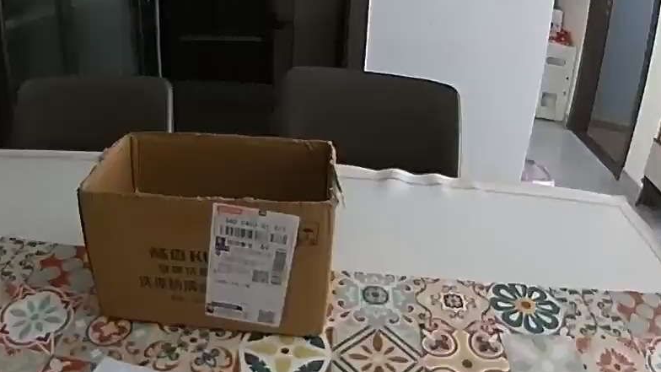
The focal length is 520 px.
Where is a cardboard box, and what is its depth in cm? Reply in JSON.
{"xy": [150, 203], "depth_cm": 44.6}
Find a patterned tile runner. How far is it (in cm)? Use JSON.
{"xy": [408, 367], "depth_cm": 48.1}
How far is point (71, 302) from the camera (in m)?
0.554
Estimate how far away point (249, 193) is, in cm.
59.3
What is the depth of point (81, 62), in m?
1.794
